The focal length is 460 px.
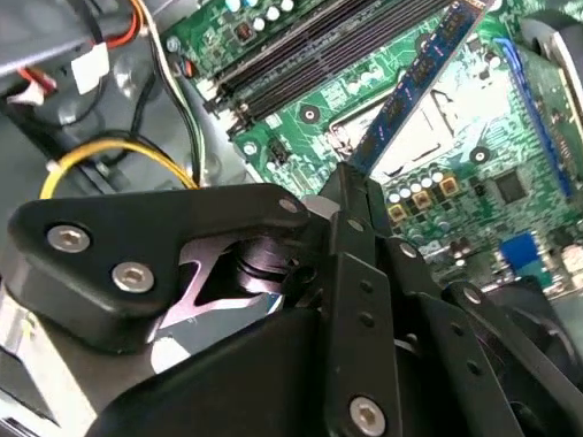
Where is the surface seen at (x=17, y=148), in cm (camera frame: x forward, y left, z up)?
(30.0, 17.5, 4.5)

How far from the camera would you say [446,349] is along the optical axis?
0.086 m

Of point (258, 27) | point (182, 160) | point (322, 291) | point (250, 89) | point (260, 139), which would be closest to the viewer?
point (322, 291)

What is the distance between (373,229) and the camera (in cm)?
12.6

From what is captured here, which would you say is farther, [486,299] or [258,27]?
[258,27]

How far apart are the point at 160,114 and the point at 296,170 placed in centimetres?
9.3

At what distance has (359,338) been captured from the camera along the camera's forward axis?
78 millimetres

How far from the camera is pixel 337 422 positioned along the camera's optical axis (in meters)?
0.061

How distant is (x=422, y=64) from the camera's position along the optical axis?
0.542ft

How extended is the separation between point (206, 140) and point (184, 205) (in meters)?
0.207

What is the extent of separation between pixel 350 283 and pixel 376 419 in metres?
0.032

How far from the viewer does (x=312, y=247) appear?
0.116 metres

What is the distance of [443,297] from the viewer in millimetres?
121

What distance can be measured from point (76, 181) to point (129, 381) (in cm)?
27.4

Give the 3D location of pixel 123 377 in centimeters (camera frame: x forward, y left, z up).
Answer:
(7.2, 2.6, -2.5)

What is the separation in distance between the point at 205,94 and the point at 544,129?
0.189 metres

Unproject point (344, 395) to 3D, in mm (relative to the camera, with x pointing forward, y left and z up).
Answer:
(65, -8, -25)

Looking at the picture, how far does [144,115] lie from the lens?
295mm

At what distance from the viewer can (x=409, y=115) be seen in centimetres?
16.6

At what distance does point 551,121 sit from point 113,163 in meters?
0.269

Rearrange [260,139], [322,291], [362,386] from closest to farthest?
[362,386]
[322,291]
[260,139]

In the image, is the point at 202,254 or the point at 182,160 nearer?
the point at 202,254

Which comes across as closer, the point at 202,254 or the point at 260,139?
the point at 202,254
